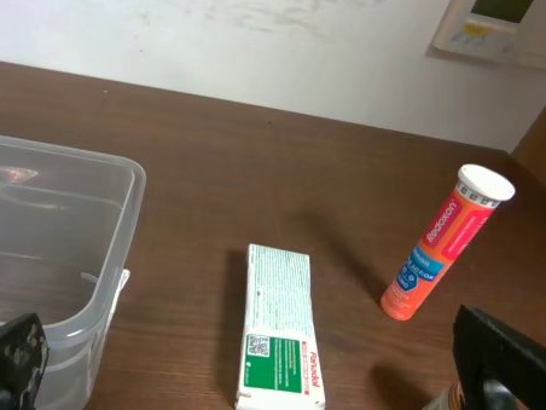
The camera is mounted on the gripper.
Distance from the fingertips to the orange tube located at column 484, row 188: 8.7 inches.
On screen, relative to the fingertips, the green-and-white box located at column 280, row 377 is lower.
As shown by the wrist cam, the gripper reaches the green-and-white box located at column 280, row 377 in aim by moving down.
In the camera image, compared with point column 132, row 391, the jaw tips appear higher.
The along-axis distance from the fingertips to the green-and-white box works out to 3.6 inches.
